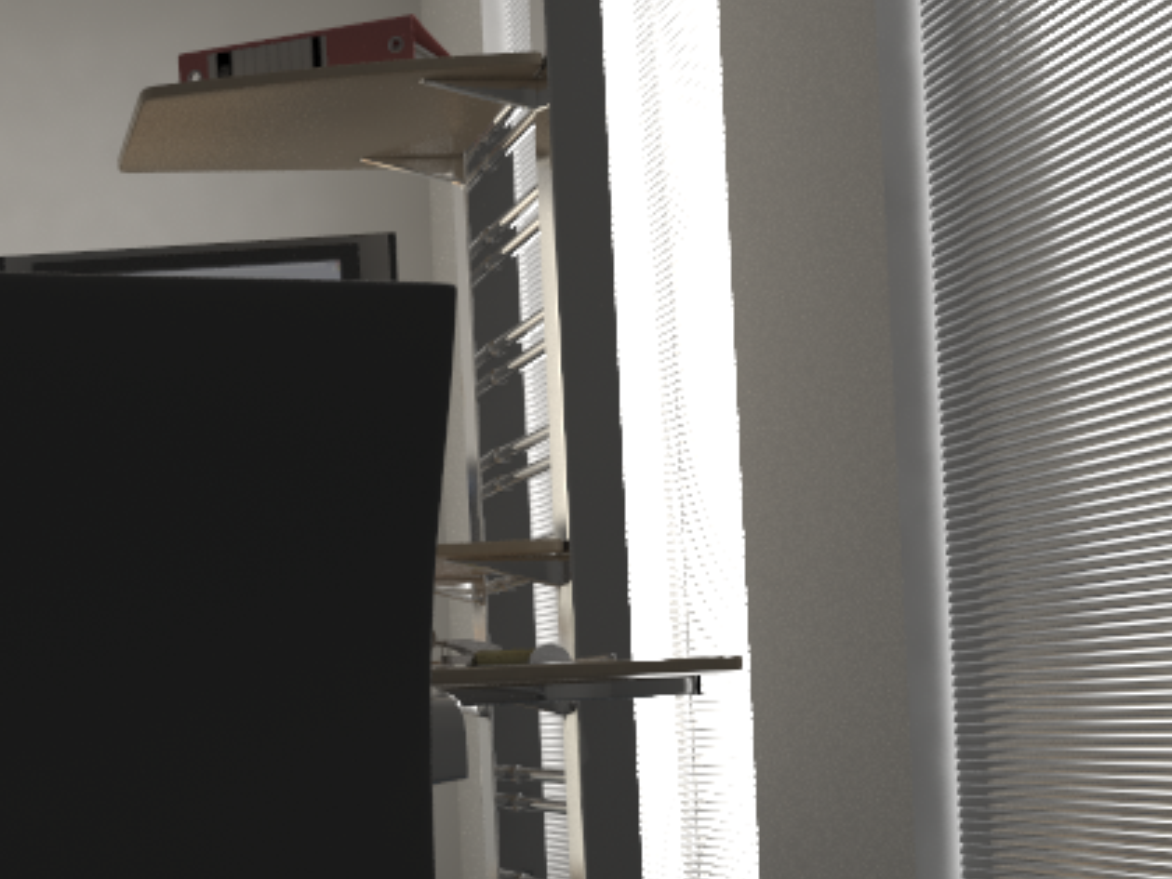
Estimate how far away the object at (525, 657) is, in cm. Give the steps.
Opposite edges: (469, 657), (572, 654)
Real size: about 11.8 cm
Apparent size = sqrt((572 - 469)^2 + (657 - 654)^2) = 103 px
Focal length: about 2470 px
Distance from the camera = focal length * real size / apparent size = 2470 * 11.8 / 103 = 283.0 cm
